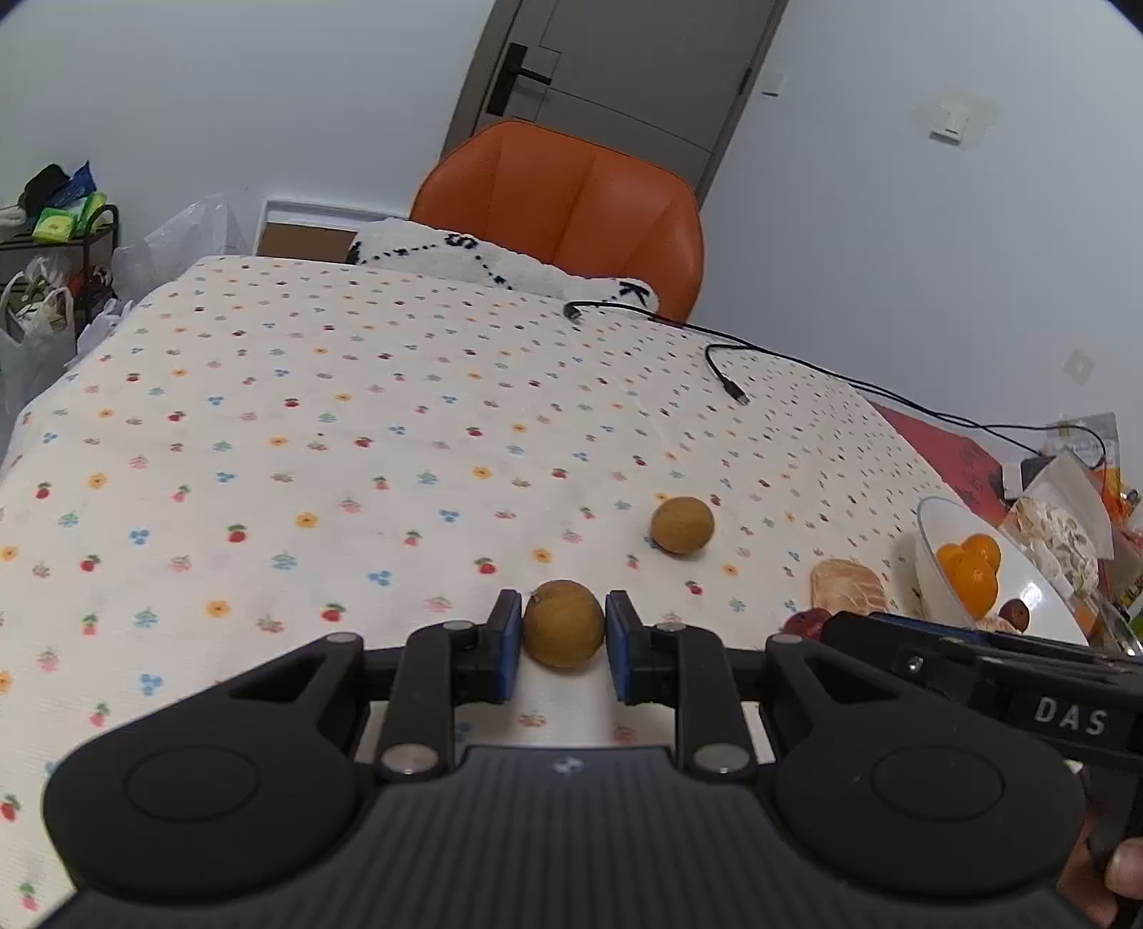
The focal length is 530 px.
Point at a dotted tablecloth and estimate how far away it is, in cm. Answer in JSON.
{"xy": [286, 444], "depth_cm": 19.7}
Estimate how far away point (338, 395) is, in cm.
23.7
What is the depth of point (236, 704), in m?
0.063
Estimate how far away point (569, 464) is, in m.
0.254
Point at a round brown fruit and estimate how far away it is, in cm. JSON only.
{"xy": [563, 624], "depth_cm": 14.8}
